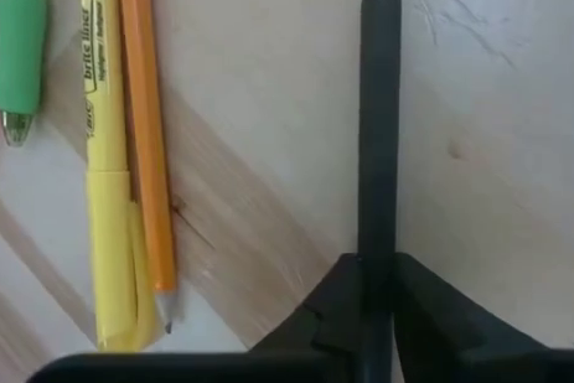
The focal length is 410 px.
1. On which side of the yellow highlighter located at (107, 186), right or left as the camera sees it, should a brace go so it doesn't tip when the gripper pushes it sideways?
Left.
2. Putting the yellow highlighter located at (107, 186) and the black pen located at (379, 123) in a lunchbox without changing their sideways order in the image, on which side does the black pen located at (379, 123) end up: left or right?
Right.
